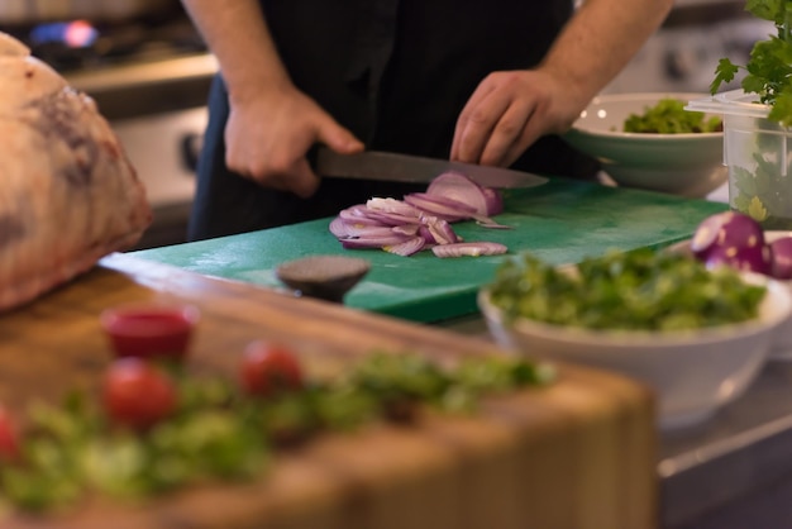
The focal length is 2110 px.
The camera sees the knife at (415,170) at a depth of 1.96 m.
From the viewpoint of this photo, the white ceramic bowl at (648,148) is 2.01 m away.
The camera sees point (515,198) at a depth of 2.00 m.
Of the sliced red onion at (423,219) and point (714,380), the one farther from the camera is the sliced red onion at (423,219).
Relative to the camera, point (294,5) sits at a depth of 2.14 m.
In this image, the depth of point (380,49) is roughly 2.10 m.
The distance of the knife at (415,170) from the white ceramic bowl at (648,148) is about 0.23 m.
